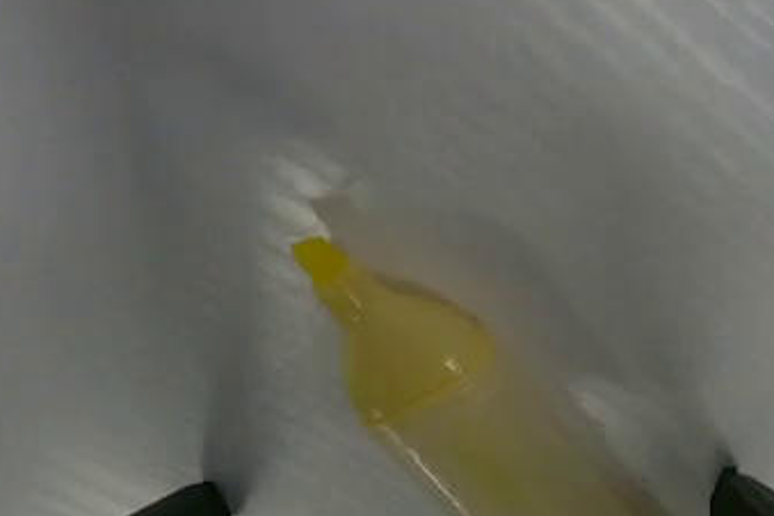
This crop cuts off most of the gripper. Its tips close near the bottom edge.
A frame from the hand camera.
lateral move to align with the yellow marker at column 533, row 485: right 1.1 centimetres
